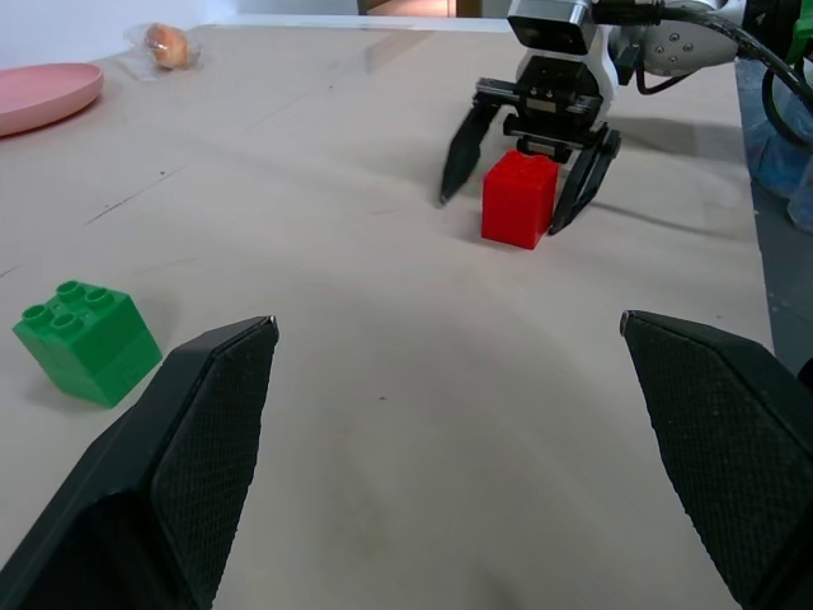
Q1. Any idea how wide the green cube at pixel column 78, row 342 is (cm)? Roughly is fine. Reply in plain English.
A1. Measured across, the green cube at pixel column 78, row 342 comes to 4 cm.

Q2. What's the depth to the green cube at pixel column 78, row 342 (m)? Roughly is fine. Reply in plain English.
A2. The camera is separated from the green cube at pixel column 78, row 342 by 0.19 m.

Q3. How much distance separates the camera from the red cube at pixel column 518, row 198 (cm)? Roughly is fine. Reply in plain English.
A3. From the viewpoint of this photo, the red cube at pixel column 518, row 198 is 25 cm away.

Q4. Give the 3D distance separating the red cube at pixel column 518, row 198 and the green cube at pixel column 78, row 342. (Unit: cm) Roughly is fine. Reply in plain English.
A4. Between the red cube at pixel column 518, row 198 and the green cube at pixel column 78, row 342, the distance is 20 cm.

